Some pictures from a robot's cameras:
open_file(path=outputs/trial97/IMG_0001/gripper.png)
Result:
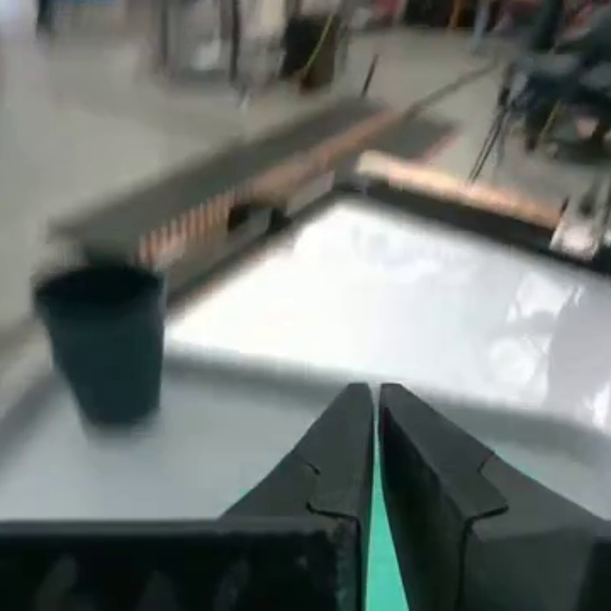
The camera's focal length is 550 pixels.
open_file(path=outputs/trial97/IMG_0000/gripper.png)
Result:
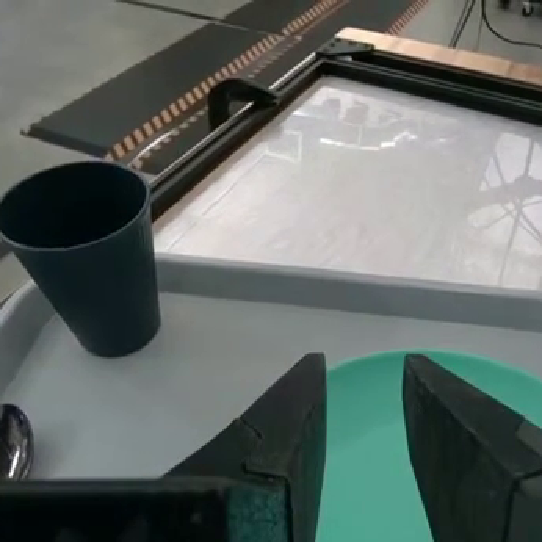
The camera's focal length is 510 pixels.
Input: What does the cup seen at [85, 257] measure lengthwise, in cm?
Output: 12.0
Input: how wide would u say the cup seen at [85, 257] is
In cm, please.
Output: 7.9
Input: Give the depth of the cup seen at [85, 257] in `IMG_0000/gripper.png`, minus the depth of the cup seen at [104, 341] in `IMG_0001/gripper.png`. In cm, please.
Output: -5.7
